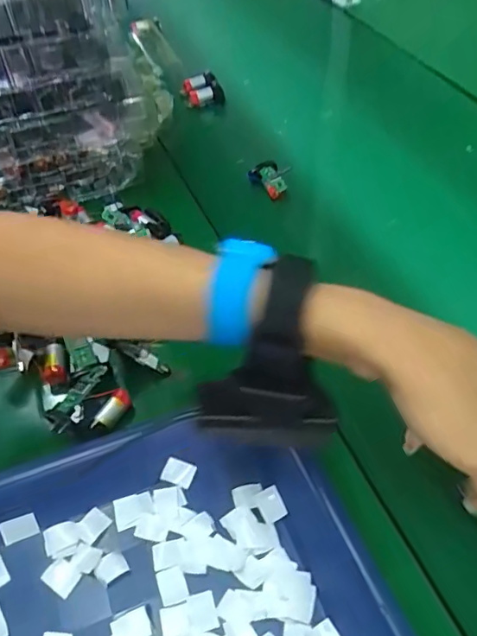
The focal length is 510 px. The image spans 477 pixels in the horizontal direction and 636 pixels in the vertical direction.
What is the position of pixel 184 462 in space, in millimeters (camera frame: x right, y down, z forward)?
(-36, 95, 335)

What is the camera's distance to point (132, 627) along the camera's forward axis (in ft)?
0.92

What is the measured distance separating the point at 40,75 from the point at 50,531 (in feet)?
1.15

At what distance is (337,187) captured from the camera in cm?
105.0

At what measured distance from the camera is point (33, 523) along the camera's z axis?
312 mm

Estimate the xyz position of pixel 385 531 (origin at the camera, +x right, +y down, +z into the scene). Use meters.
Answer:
(0.087, 0.126, 0.301)

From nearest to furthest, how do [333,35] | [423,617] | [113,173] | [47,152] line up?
[423,617] → [47,152] → [113,173] → [333,35]

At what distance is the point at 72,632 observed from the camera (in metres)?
0.28

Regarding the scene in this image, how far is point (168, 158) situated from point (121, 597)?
48.3cm

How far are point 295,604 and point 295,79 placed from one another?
3.024 feet

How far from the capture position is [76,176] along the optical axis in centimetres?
50.3

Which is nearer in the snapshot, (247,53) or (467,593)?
(467,593)

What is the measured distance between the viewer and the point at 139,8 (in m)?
0.91

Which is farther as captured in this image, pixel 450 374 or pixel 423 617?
pixel 423 617

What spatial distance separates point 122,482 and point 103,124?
324mm

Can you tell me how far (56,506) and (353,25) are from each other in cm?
89.1

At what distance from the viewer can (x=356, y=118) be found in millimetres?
971

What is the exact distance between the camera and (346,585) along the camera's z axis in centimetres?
29.4

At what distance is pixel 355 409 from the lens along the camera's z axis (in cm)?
29.9

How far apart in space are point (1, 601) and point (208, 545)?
120mm

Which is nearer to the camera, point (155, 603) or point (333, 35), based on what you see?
point (155, 603)

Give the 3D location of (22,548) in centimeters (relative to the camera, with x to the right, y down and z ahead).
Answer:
(-13.0, 13.9, 30.8)

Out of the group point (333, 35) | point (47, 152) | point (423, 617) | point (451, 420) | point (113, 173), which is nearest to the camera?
point (451, 420)
